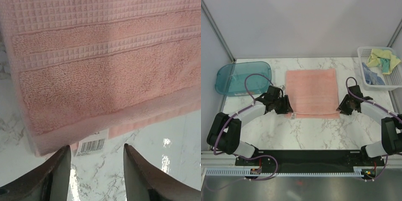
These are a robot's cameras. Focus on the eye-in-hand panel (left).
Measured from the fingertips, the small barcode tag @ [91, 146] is 1.8 in away.
